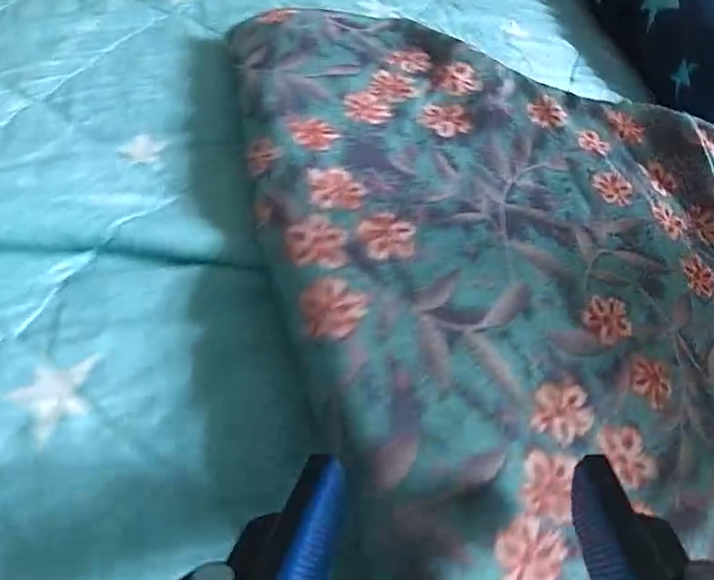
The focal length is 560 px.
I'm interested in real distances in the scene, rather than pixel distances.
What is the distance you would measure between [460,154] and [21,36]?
232 millimetres

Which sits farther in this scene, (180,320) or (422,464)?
(180,320)

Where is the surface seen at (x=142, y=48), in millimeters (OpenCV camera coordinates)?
(-107, -115, 240)

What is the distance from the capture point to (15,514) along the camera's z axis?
121 millimetres

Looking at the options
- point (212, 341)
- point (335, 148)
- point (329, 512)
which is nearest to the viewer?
point (329, 512)

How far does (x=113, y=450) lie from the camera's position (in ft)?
0.453

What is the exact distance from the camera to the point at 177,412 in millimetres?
148

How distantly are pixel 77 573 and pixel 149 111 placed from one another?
0.174 metres

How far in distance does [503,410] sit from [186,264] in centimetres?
10.7

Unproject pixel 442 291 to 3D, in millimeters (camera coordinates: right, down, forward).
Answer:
(24, 0, 158)

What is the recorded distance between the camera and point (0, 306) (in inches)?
5.99

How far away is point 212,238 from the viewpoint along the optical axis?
17.9 centimetres

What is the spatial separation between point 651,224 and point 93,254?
0.646 ft

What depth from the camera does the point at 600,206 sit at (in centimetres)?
19.4

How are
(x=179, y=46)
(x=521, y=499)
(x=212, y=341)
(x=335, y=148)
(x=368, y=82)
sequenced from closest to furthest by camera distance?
(x=521, y=499) → (x=212, y=341) → (x=335, y=148) → (x=368, y=82) → (x=179, y=46)

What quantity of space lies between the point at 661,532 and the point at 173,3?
1.032 ft

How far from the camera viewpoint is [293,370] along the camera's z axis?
0.164 m

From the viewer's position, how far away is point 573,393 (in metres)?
0.145

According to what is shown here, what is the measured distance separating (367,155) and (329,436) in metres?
0.097

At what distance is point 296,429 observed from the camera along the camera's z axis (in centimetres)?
15.4

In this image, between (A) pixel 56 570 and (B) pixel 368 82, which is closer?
(A) pixel 56 570

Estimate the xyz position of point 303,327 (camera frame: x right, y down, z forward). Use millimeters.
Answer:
(-15, 10, 153)

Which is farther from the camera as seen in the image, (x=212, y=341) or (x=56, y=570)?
(x=212, y=341)
